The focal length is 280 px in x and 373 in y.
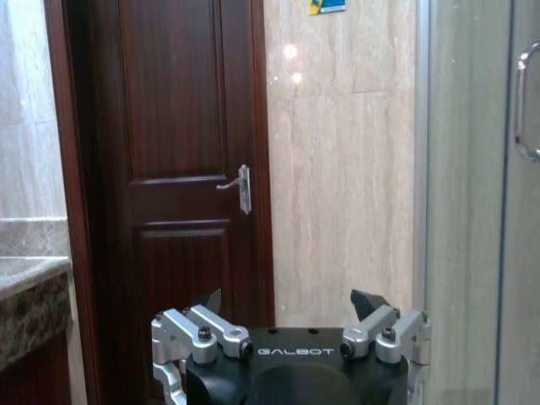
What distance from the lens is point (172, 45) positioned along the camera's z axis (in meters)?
1.123

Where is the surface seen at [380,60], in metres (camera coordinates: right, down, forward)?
(0.367, -0.373, 0.941)

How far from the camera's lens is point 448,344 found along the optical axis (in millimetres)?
788

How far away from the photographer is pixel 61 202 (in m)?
1.131

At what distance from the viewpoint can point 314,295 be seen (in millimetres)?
1050

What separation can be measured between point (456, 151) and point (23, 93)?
1570 millimetres

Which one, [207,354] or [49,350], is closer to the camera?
[207,354]

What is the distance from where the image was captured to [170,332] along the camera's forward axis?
145 millimetres

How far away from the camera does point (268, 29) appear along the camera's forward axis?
979 mm

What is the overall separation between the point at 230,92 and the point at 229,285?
61.1 centimetres

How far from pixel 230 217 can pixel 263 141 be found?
30.6 cm

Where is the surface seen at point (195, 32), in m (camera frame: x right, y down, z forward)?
(-0.313, -0.524, 1.108)

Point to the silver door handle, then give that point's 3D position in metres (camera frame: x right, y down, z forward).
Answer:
[244,187], at (-0.117, -0.056, 1.131)

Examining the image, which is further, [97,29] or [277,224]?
[97,29]

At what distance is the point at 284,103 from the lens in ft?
3.252

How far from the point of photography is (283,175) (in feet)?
3.333

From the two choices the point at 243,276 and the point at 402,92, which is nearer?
the point at 402,92

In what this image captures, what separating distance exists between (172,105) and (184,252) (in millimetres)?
471
